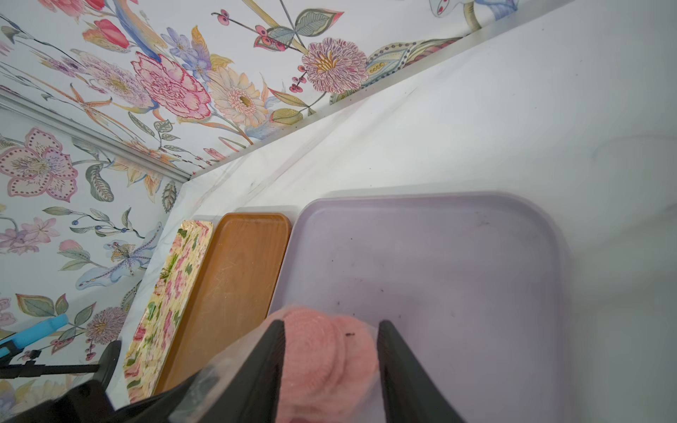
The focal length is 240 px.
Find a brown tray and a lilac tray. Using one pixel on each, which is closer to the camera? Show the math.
Brown tray: at (229, 301), depth ≈ 32.3 cm
Lilac tray: at (450, 265), depth ≈ 15.6 cm
Depths: 15.6 < 32.3
Closer to the camera: lilac tray
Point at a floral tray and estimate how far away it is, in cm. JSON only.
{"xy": [149, 348], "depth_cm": 45.7}
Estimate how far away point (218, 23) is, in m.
0.289
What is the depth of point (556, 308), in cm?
11.6
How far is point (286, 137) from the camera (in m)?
0.397
